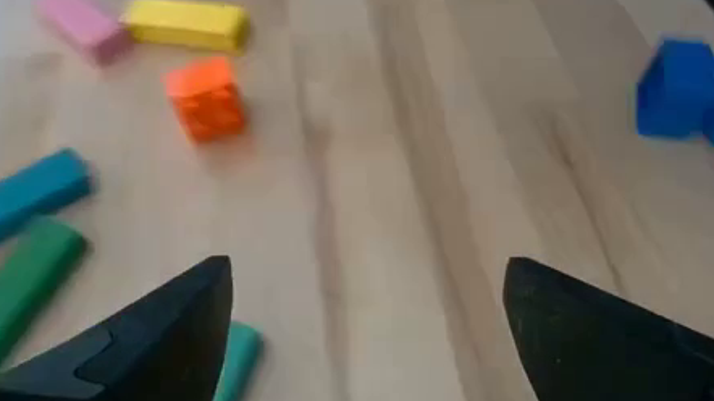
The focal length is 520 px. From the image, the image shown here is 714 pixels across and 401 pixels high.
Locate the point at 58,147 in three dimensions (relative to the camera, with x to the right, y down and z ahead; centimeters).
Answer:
(-15.8, -2.8, 26.4)

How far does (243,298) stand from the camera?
0.216m

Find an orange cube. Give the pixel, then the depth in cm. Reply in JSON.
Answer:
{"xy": [205, 96], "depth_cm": 24.2}

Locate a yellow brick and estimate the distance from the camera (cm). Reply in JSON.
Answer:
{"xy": [188, 18], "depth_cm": 29.5}

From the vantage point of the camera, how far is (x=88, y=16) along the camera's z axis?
0.984ft

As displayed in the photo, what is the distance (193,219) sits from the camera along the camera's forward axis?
0.238m

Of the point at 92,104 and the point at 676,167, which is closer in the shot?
the point at 676,167

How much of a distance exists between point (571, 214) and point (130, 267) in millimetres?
195

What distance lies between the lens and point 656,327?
77 mm

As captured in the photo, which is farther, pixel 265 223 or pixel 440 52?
pixel 440 52

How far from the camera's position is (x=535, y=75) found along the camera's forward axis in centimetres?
27.8

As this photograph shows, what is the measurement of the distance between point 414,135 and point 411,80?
0.123 ft

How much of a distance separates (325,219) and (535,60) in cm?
14.5

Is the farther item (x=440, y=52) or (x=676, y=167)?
(x=440, y=52)

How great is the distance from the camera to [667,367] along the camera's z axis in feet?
0.217

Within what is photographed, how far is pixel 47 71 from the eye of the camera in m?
0.296

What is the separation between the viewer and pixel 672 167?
0.802 feet

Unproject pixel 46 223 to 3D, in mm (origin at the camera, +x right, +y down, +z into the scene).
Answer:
(-139, 11, 224)

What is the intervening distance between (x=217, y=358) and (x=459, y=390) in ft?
0.409
